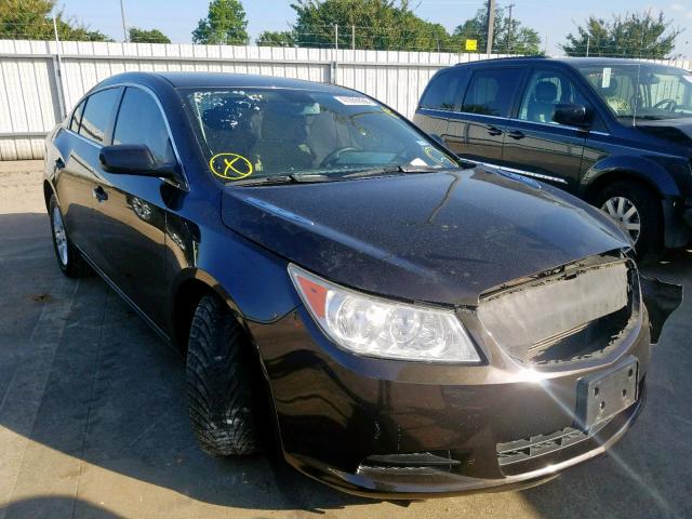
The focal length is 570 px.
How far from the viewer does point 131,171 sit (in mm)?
2561

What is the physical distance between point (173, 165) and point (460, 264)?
1417mm

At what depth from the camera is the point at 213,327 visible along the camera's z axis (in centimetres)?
215

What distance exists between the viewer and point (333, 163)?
111 inches

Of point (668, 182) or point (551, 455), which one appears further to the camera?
point (668, 182)

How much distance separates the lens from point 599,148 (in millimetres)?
4844

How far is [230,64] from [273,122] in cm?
1042

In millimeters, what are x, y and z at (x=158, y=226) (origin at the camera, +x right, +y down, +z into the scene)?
(-857, -151, 2609)

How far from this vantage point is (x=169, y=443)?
2.51 meters

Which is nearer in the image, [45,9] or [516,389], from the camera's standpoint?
[516,389]

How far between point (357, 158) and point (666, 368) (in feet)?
6.81

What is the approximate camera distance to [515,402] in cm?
170

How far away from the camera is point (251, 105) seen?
2902mm

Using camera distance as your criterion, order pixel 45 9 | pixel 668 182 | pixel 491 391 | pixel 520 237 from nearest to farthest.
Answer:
1. pixel 491 391
2. pixel 520 237
3. pixel 668 182
4. pixel 45 9

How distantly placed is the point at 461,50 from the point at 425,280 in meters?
20.2

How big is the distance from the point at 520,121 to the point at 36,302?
4.49 meters

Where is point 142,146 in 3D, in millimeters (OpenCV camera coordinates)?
(-927, -514, 2600)

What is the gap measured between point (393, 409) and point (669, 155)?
382 cm

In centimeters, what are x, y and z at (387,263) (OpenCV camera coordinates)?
(13, 1, 179)

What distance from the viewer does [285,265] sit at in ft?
6.12

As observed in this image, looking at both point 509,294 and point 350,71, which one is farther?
point 350,71

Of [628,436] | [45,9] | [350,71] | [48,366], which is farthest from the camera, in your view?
[45,9]

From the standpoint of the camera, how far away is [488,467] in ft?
5.70
